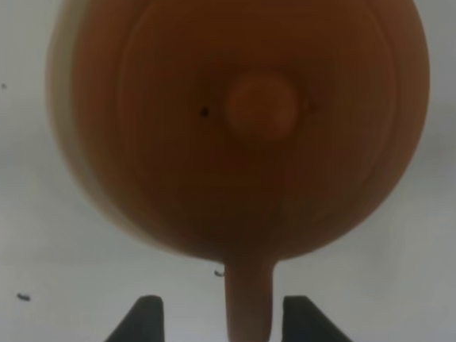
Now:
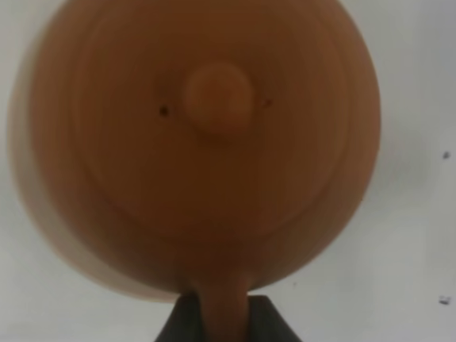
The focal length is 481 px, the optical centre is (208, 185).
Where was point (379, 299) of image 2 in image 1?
[423, 250]
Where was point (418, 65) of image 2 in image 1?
out of view
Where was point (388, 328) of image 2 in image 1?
[429, 281]
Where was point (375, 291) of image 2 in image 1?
[420, 241]
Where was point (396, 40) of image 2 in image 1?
out of view
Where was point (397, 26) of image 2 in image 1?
out of view
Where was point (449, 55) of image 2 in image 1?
out of view
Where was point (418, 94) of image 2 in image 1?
out of view
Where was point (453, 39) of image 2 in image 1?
out of view
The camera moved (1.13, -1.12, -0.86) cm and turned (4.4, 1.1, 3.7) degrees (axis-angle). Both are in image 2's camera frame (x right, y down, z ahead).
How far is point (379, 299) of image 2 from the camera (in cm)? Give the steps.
Same point in image 1: (423, 250)
Lens distortion: small
Corrected for the turn = (423, 250) rotated by (-4.4, -1.1, -3.7) degrees = (420, 273)
Disparity in x = 420 - 379 = 41 px
Pixels from centre = 420 - 208 = 212 px
Depth = (focal length × move right - pixels from centre × move ahead) / disparity = (481 × 1.13 - 212 × (-0.86)) / 41 = (543.53 - (-182.32)) / 41 = 725.85 / 41 = 17.7 cm
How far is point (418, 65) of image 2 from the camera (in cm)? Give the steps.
Same point in image 1: out of view, so can't triangulate
Estimated depth ≈ 16.2 cm
